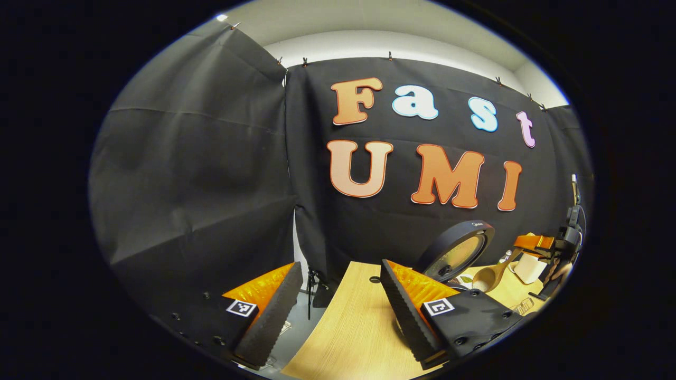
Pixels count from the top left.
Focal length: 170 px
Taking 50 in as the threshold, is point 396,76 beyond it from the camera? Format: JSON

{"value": false}

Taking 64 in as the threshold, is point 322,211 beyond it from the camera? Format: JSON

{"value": false}

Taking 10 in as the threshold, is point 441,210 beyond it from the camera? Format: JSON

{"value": true}

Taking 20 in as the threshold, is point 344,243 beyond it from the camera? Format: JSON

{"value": true}

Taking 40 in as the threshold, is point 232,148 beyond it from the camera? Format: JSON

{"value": false}

